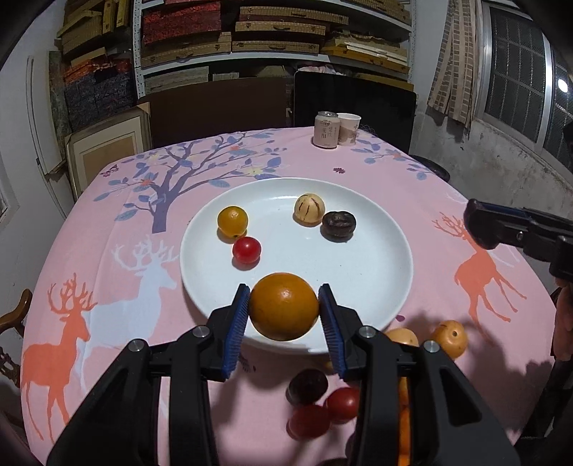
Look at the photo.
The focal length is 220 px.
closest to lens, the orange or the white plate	orange
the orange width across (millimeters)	36
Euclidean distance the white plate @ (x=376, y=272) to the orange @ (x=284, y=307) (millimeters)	169
